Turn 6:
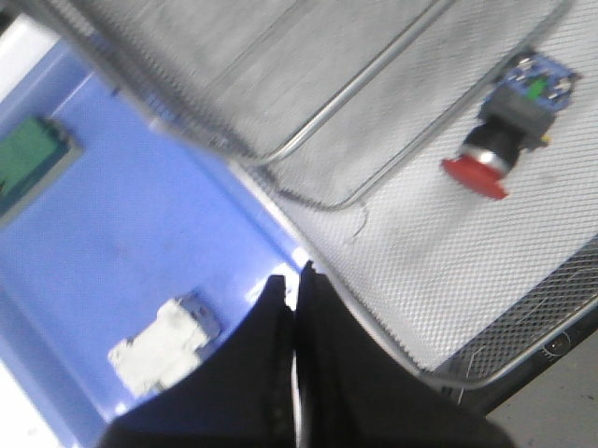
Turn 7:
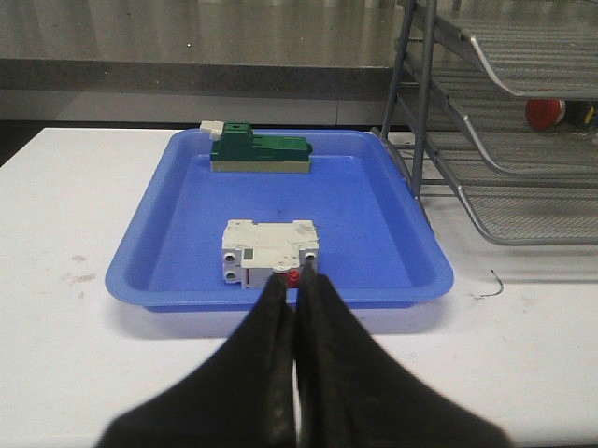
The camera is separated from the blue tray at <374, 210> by 48 cm.
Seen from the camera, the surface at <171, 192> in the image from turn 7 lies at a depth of 48 cm.
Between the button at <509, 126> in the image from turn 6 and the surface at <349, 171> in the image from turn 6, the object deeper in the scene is the surface at <349, 171> in the image from turn 6.
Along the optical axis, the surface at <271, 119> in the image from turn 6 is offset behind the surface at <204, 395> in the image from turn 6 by 31 cm.
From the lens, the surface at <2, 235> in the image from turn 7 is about 42 cm away.
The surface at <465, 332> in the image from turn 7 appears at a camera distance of 34 cm.
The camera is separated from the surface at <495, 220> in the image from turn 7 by 47 cm.
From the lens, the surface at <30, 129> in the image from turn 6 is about 38 cm away.
